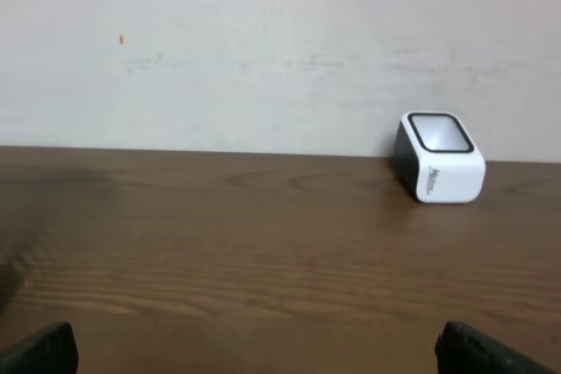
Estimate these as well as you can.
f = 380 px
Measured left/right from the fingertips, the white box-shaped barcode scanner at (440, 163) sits 23.0 centimeters to the right.
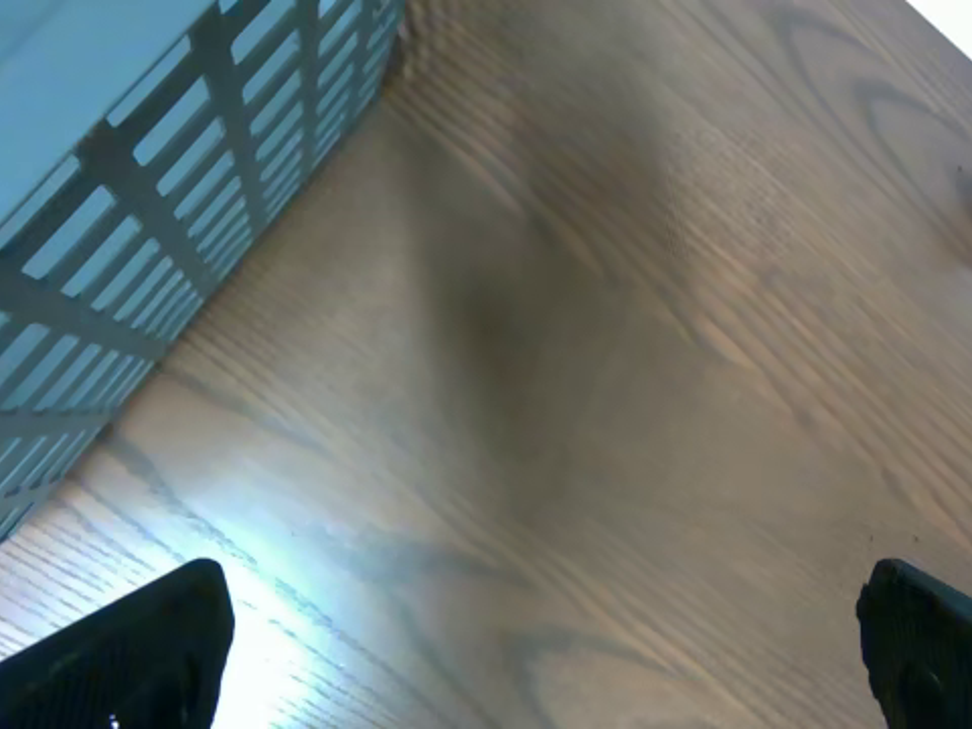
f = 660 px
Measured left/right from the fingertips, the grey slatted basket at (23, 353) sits 14.5 centimeters to the left.
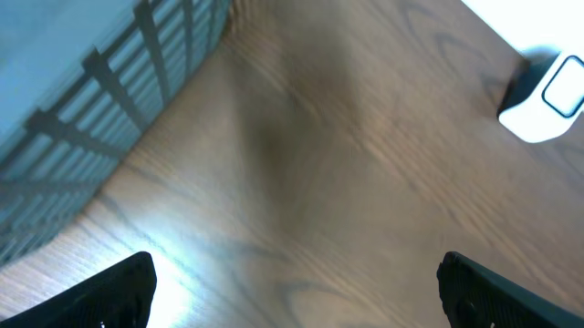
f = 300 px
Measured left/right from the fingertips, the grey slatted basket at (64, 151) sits 14.5 centimeters to the left.
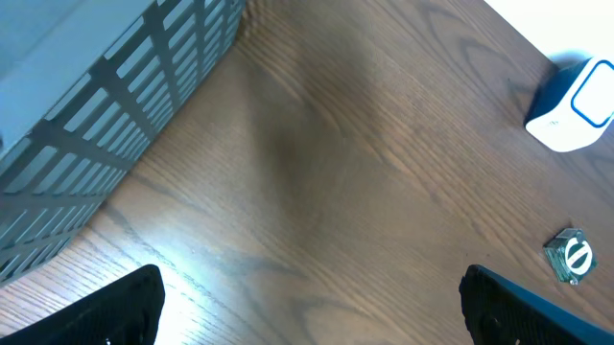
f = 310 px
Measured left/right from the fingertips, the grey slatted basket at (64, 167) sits 14.5 centimeters to the left.
